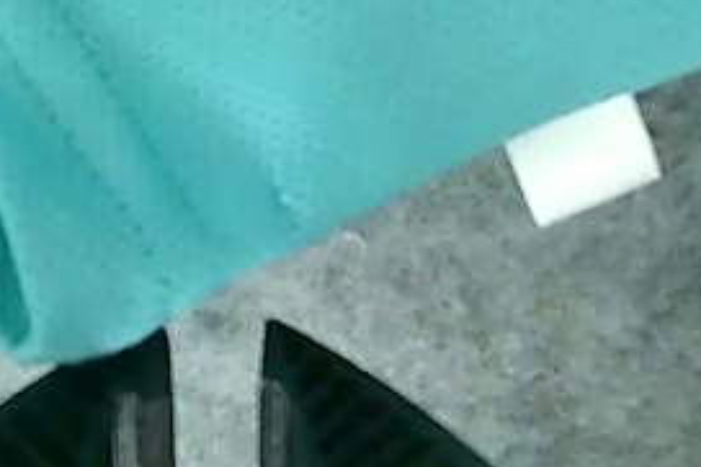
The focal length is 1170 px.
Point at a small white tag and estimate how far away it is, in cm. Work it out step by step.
Pixel: (578, 158)
Edge pixels: (519, 185), (648, 134)
Size in the image = √((648 − 519)² + (185 − 134)²) = 139 px
Actual size ≈ 1.4 cm
Distance from the camera = focal length × actual size / size in the image = 1170 × 1.4 / 139 = 11.8 cm
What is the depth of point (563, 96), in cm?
12.2
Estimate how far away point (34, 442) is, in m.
0.109
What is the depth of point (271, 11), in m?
0.116
